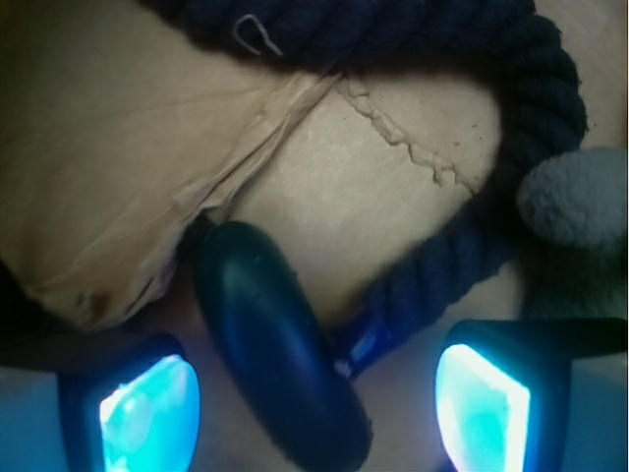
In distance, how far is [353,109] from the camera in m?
0.084

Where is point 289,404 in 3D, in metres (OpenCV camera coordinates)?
(-0.002, 0.036, 0.071)

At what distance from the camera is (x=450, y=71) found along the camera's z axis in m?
0.083

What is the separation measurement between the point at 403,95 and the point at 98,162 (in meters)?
0.082

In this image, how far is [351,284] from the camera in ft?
0.288

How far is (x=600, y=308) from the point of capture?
6.7 centimetres

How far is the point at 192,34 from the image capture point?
81 millimetres

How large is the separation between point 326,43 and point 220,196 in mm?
41

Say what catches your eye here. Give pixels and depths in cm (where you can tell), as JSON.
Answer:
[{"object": "navy rope", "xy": [462, 265]}, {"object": "plastic pickle", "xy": [275, 349], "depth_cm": 6.9}]

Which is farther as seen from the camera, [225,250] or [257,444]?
[257,444]

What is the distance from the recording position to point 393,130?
0.084m

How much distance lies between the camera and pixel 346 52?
70 millimetres

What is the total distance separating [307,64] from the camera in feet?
0.257

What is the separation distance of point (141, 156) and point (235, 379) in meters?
0.060

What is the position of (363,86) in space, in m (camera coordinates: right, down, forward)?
(0.017, -0.040, 0.083)

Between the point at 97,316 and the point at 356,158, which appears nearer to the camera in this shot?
the point at 97,316

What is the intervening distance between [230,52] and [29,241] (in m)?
0.073
